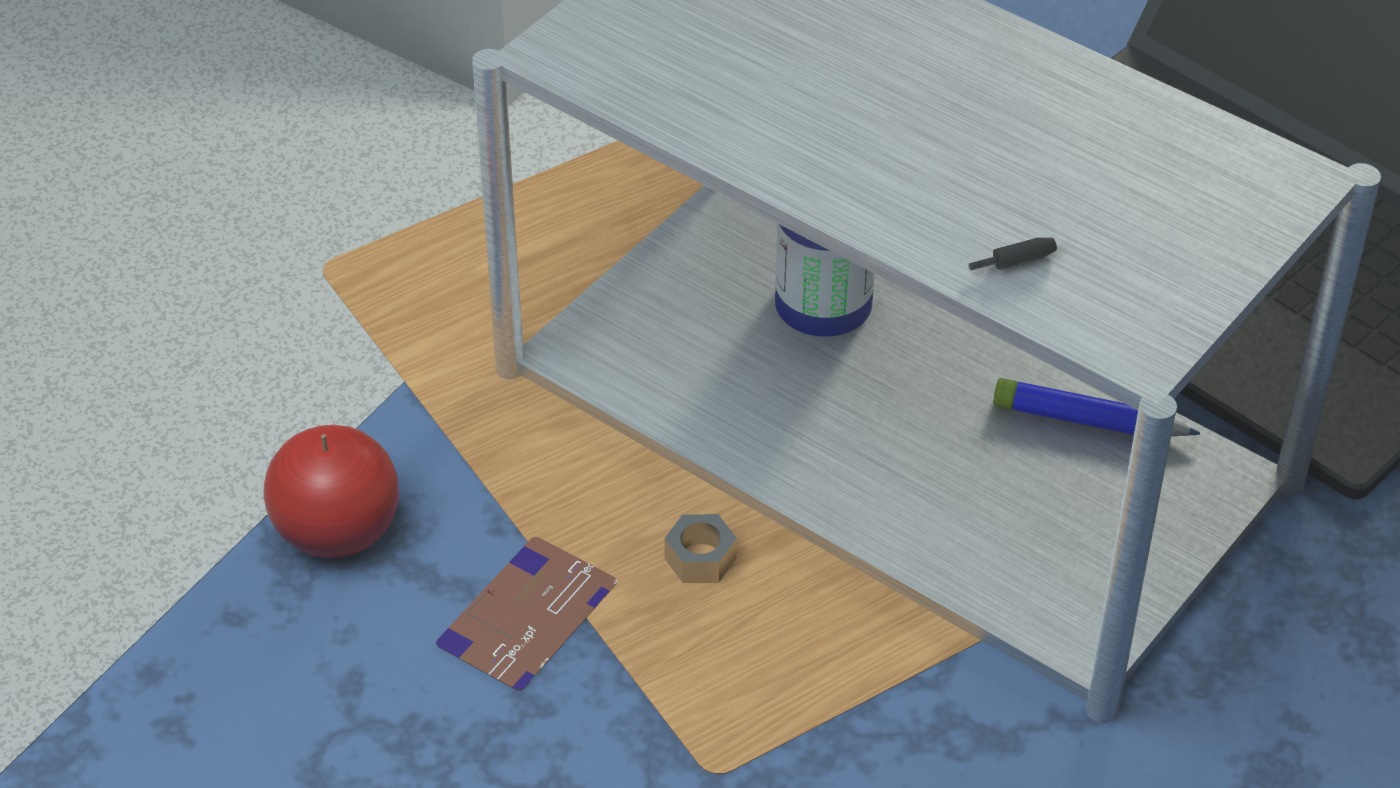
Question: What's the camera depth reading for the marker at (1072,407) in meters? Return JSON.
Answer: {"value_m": 1.45}

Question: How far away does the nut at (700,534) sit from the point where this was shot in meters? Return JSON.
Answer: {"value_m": 1.41}

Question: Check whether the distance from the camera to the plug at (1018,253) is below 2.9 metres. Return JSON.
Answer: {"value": true}

